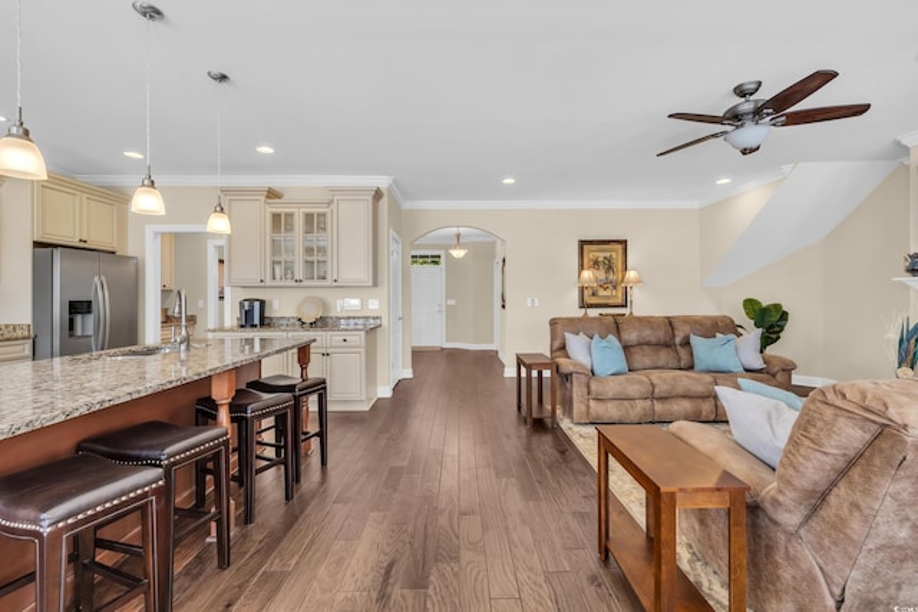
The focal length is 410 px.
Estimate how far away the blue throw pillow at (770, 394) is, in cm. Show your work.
Endpoints: (736, 380), (803, 405)
Real size: about 30.2 cm
Size in the image = sqrt((803 - 736)^2 + (405 - 380)^2) = 72 px
Distance from the camera = focal length * real size / size in the image = 410 * 30.2 / 72 = 172.0 cm
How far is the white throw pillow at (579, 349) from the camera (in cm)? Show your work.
Endpoints: (583, 333), (583, 366)
Real size: about 32.0 cm
Size in the image = 366 - 333 = 33 px
Distance from the camera = focal length * real size / size in the image = 410 * 32.0 / 33 = 397.6 cm
